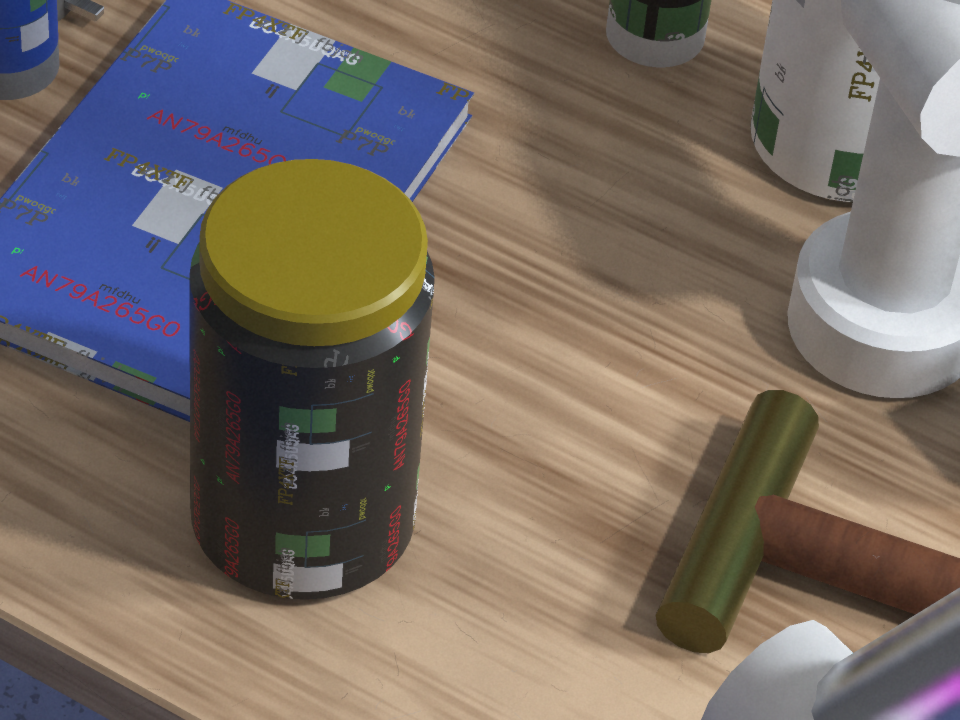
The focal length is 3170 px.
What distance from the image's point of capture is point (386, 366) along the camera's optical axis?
3.462ft

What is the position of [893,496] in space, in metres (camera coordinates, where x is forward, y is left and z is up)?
(1.193, -0.156, -0.051)

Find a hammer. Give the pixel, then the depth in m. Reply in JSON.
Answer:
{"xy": [785, 536], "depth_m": 1.148}

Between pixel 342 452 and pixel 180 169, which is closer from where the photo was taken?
pixel 342 452

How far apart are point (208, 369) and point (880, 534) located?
0.844 ft

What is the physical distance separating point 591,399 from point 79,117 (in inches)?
9.55

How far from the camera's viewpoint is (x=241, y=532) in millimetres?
1116

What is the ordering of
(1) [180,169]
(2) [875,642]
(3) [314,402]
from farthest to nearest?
(1) [180,169], (3) [314,402], (2) [875,642]

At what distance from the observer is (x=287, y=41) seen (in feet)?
4.323

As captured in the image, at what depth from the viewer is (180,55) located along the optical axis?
130.8 cm

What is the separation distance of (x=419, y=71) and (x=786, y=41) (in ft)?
0.549

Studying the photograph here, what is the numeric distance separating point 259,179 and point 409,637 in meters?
0.180

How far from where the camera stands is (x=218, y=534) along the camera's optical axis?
1.127 meters

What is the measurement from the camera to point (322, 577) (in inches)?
44.35

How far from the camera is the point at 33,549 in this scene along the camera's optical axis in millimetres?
1149

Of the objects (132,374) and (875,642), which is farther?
(132,374)

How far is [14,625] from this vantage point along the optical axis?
3.703 feet

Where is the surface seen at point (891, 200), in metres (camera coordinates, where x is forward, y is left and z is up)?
(1.169, -0.152, 0.059)
